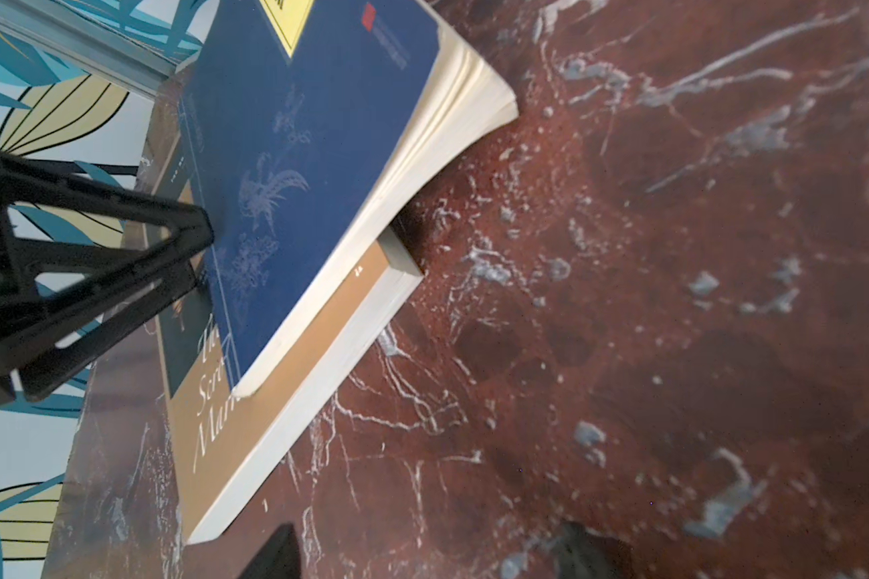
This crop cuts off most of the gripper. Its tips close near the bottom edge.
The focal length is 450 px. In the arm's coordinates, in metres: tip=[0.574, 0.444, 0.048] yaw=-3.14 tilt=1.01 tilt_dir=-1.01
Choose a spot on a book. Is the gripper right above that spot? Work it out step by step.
Book: pixel (339, 93)
Spot straight below the gripper: (486, 533)
Offset right in the picture ≈ -0.025 m
Offset up in the picture ≈ 0.116 m
Picture right, in the arm's axes = (cos(yaw), sin(yaw)) = (cos(-3.14), sin(-3.14)) = (-1.000, -0.002)
Picture up, in the arm's axes = (-sin(yaw), cos(yaw)) = (0.002, -1.000)
Move = offset right × picture right + offset up × picture up = -0.025 × (-1.000, -0.002) + 0.116 × (0.002, -1.000) = (0.025, -0.116) m
Goal = tip + move = (0.574, 0.444) + (0.025, -0.116) = (0.599, 0.328) m
Length of the move = √(0.025² + (-0.116)²) = 0.119 m
Lined up (within 0.02 m)? 0.119 ≥ 0.02, so no
